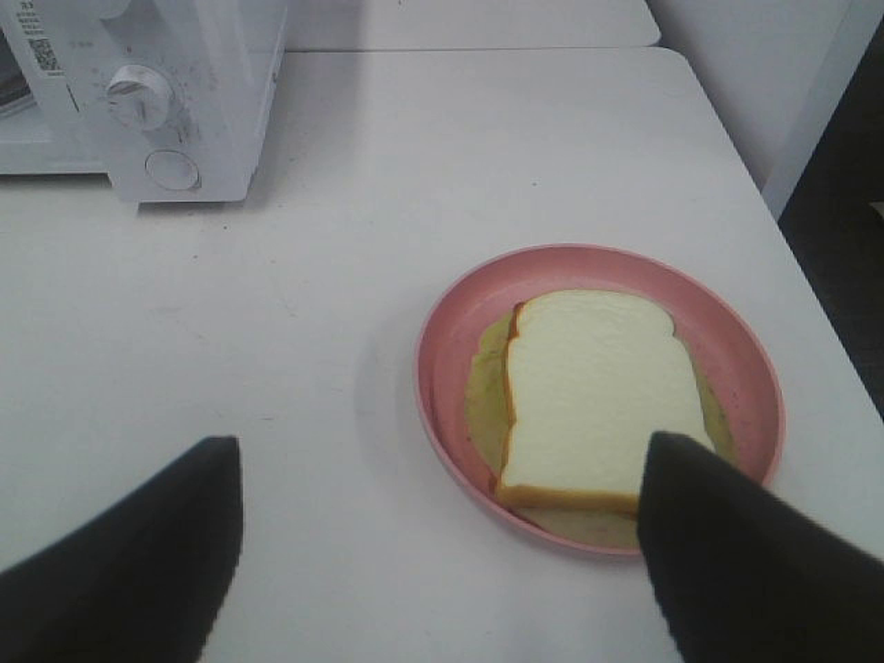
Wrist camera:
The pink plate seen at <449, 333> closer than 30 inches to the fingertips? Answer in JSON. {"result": true}
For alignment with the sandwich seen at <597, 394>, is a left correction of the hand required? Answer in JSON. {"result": false}
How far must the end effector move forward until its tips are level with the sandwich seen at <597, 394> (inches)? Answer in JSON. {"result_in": 8.6}
